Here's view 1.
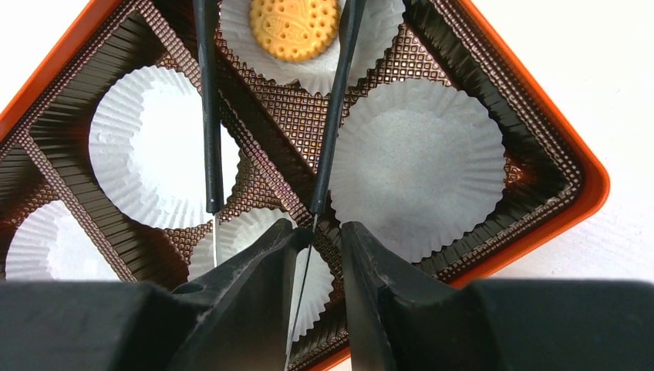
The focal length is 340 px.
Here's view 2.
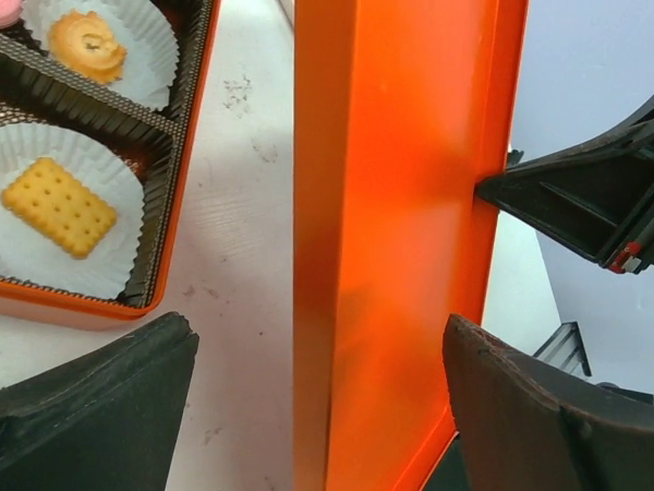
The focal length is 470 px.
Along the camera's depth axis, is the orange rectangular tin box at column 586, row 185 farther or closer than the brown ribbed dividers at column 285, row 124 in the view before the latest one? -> closer
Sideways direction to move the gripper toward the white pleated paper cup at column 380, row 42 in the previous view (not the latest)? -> right
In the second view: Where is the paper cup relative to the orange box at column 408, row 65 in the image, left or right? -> left
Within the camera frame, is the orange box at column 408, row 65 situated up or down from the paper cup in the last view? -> up
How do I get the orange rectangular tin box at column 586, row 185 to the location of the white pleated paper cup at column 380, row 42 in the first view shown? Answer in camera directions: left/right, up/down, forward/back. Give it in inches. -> left: 2.9 inches, up: 2.7 inches, forward: 1.4 inches
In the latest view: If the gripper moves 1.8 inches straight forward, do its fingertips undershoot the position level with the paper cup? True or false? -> true
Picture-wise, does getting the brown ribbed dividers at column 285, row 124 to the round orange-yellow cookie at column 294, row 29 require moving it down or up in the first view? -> up
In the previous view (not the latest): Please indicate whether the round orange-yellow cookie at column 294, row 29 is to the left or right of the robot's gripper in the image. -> left
